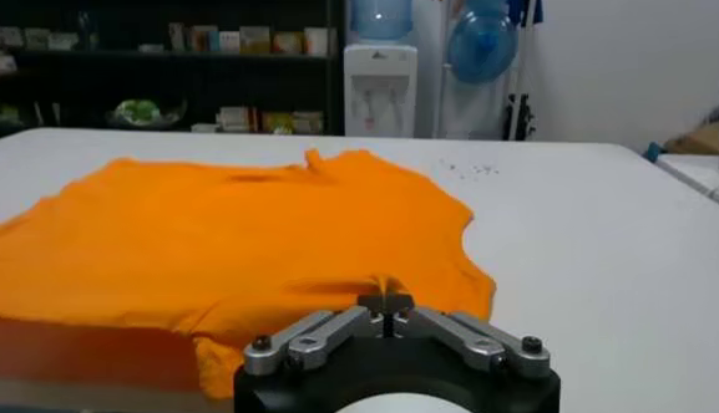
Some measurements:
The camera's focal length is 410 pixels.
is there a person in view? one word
No
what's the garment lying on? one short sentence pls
It's lying on a white table.
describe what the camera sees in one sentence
A gripper is at the edge of an orange shirt spread on a white table, with dark shelves and a water dispenser in the background.
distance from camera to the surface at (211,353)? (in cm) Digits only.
27.1
